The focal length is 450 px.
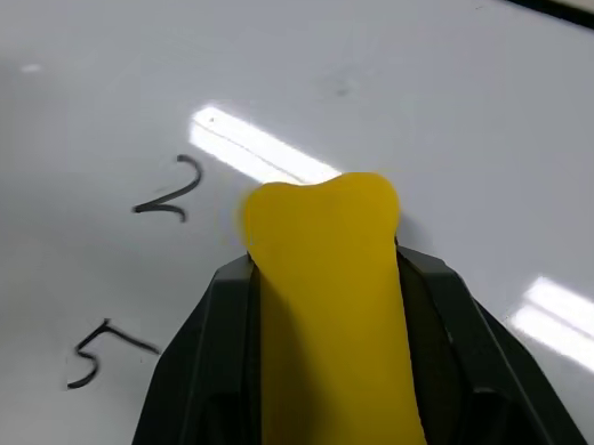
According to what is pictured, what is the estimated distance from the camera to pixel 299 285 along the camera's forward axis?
9.0 cm

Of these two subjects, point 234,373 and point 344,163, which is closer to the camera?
point 234,373

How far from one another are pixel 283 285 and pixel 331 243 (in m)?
0.01

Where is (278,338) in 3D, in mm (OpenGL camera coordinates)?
(-4, -22, -86)

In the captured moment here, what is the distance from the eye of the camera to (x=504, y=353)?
69 millimetres

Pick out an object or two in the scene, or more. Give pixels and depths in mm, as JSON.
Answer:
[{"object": "eraser", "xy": [334, 331], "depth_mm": 86}]

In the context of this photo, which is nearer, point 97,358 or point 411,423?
point 411,423

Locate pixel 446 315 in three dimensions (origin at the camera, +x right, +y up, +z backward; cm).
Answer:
(2.4, -1.5, -7.2)

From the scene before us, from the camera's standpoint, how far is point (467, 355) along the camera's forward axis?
0.07 meters

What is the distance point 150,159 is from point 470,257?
0.10m

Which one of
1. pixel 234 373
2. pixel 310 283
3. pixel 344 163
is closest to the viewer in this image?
pixel 234 373

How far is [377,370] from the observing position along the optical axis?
82 millimetres

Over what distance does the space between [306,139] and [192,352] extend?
8.0 centimetres

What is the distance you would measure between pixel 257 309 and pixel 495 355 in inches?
1.59

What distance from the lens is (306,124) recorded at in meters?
0.13

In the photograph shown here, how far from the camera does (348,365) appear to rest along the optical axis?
0.272 ft

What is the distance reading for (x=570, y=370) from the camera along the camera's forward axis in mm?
106

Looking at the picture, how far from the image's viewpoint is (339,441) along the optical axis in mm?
79
